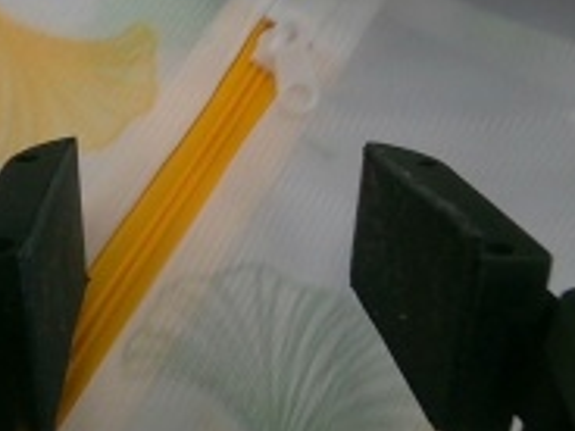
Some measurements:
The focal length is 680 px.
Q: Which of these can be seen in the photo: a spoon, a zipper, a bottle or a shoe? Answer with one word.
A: Zipper
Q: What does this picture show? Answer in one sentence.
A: Two dark gripper jaws are held above a pale pouch-like item with a leaf pattern and a partly open zipper, with something yellow-orange showing through the opening.
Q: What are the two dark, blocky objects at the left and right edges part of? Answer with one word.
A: Gripper
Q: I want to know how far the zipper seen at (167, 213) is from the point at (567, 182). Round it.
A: Roughly 9 cm
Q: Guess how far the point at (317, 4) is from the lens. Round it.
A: Roughly 16 cm
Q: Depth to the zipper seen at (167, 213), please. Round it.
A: Roughly 13 cm
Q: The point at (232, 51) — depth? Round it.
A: Roughly 15 cm
